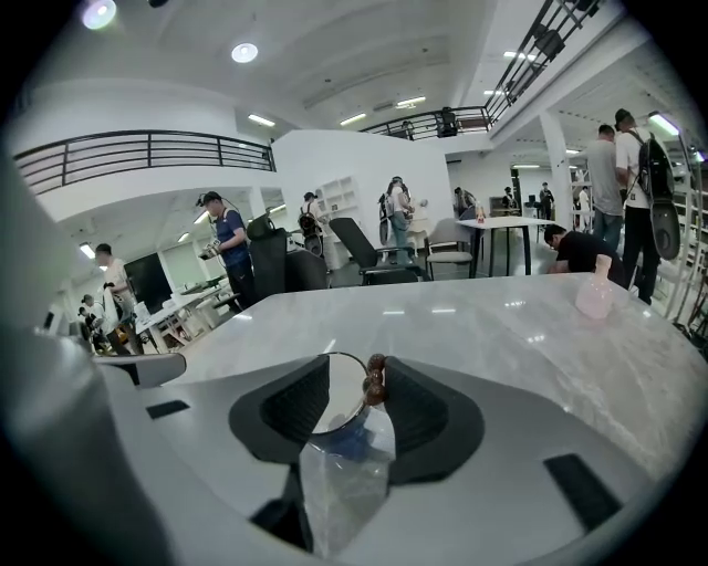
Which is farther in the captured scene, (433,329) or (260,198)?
(260,198)

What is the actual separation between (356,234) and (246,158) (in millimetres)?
4060

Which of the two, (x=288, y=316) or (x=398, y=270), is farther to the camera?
(x=398, y=270)

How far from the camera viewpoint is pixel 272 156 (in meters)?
3.438

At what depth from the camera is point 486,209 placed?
137.67 inches

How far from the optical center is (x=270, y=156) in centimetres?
346.4

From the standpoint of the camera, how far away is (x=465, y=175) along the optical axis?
3346 mm

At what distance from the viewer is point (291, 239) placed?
3506 millimetres

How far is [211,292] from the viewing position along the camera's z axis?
2.214 m

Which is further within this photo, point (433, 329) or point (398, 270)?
point (398, 270)

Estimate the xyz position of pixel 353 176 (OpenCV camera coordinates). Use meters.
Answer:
(-0.047, -2.081, 2.915)

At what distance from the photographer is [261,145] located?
3248 mm

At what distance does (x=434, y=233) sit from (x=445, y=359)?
5.654ft

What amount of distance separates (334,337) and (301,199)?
403.3 cm

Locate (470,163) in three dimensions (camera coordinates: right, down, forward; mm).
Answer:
(2862, -3013, 3149)

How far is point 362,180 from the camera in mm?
2899

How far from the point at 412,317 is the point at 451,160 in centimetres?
494.5
